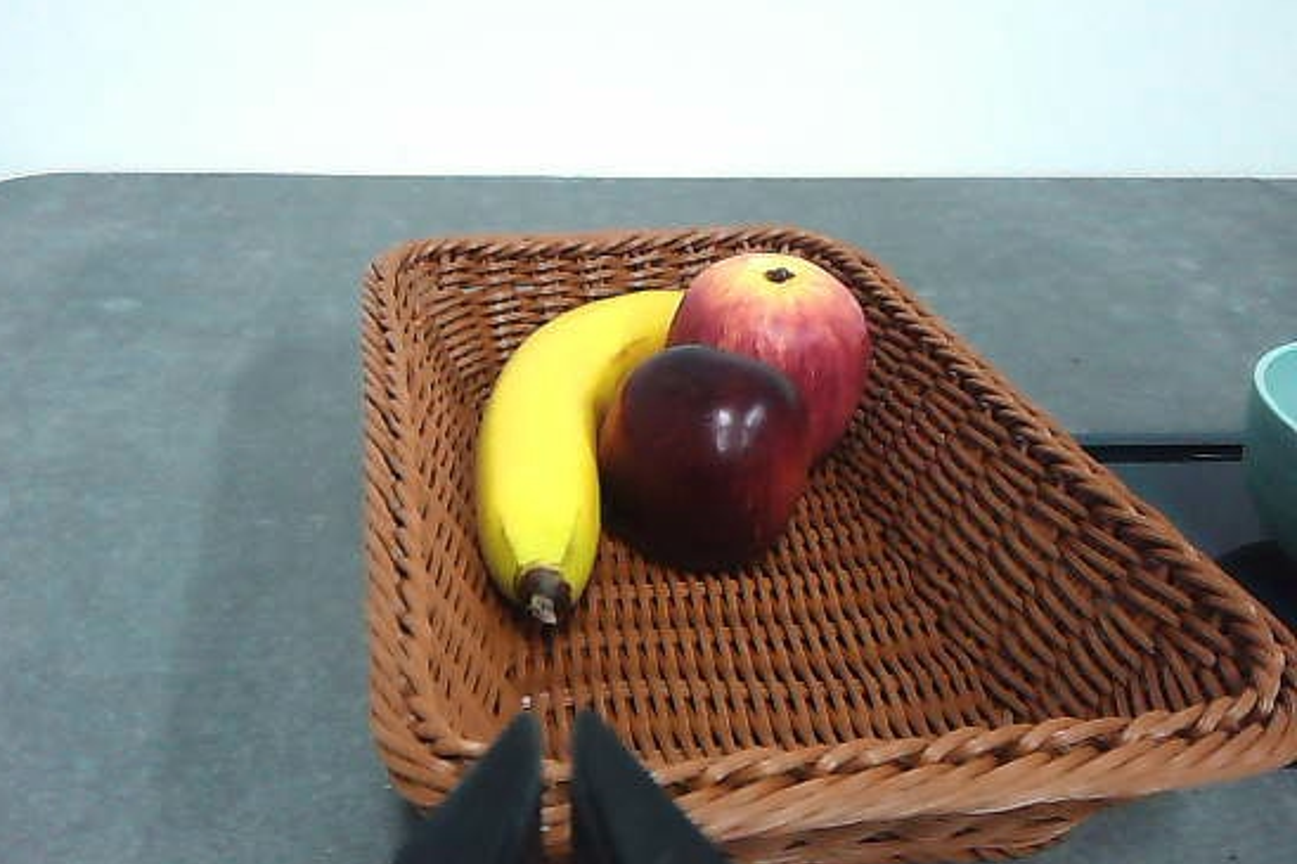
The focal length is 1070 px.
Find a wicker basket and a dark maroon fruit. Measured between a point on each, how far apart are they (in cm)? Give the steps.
Wicker basket: pixel (493, 675), depth ≈ 27.0 cm
Dark maroon fruit: pixel (706, 443), depth ≈ 30.1 cm
Gap in the image plane ≈ 8.3 cm
Depth gap = 30.1 − 27.0 = 3.1 cm
Total distance = √(gap in the image plane² + depth gap²) = √(8.3² + 3.1²) = 8.9 cm
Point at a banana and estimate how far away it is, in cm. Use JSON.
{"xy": [552, 453], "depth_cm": 31.2}
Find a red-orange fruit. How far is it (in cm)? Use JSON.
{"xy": [789, 323], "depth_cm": 34.1}
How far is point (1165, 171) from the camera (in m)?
0.755
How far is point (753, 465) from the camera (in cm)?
30.2
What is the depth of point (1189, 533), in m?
0.371
